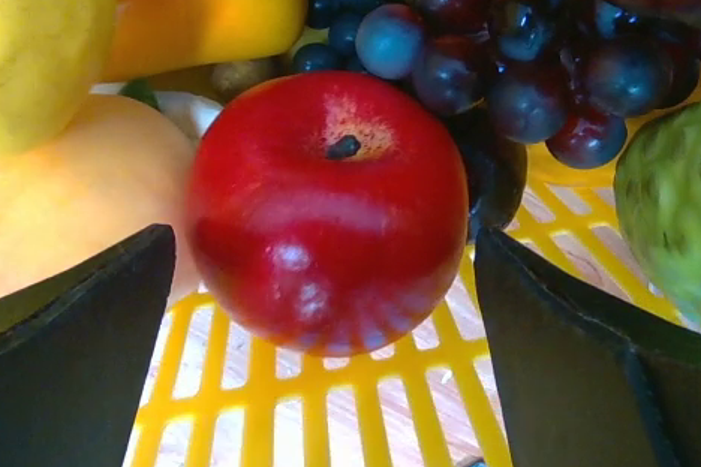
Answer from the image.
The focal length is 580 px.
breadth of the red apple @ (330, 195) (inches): 2.8
